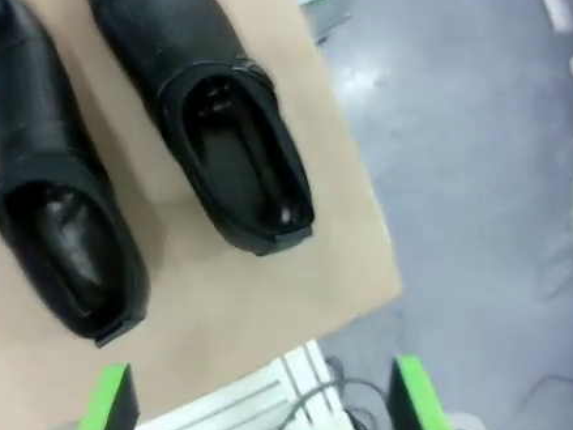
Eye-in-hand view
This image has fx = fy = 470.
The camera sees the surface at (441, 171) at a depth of 1.46 metres.
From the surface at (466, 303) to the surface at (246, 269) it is 1.39 metres.
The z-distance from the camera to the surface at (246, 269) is 0.38 metres.
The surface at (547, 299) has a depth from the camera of 1.72 metres.
